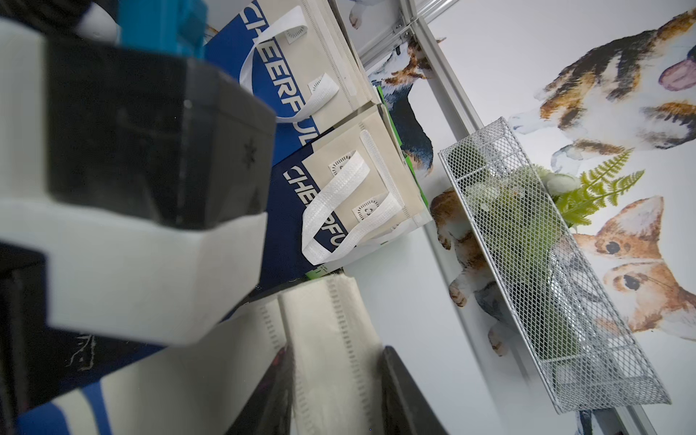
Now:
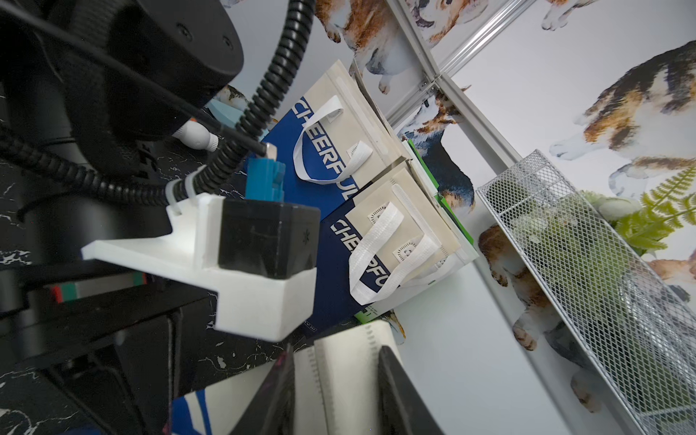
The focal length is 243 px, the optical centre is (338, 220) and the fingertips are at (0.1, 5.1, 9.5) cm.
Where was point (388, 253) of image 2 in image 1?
[348, 210]
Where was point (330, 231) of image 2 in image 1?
[282, 179]
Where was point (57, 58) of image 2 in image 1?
out of view
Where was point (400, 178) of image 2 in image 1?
[370, 123]
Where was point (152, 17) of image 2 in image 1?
out of view
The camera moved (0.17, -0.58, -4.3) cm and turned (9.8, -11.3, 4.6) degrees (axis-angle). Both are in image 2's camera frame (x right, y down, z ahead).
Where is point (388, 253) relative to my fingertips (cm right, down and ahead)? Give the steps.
Match in image 1: (348, 210)
Lens distortion: small
Without the rotation = (348, 210) rotated by (-9.8, 11.3, -4.6) degrees = (398, 249)
Parallax in x = 398 - 388 = 10 px
Pixels from centre = 398 - 338 = 60 px
Depth = (focal length × move right - pixels from centre × move ahead) / parallax = (243 × 0.17 - 60 × (-4.3)) / 10 = (41.31 - (-258)) / 10 = 299.31 / 10 = 29.9 cm
Right of the camera ≈ 6.2 cm
Down from the camera ≈ 3.8 cm
Offset = (right, down, depth) - fingertips = (6.2, 3.8, 29.9) - (0.1, 5.1, 9.5) = (6.1, -1.3, 20.4) cm
Between the fingers? no
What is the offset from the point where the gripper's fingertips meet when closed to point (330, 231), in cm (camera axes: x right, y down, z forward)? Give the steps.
Match in image 1: (282, 179)
Lens distortion: small
Without the rotation = (282, 179) rotated by (-9.8, 11.3, -4.6) degrees = (330, 224)
Parallax in y = 224 - 231 = -7 px, too small to triangulate
Depth by eye ≈ 31.6 cm
Right of the camera = (x - centre x) × depth / focal length = (330 - 338) × 31.6 / 243 = -1.0 cm
Down from the camera = (y - centre y) × depth / focal length = (231 - 220) × 31.6 / 243 = 1.4 cm
Offset = (right, down, depth) - fingertips = (-1.0, 1.4, 31.6) - (0.1, 5.1, 9.5) = (-1.1, -3.7, 22.1) cm
Between the fingers? no
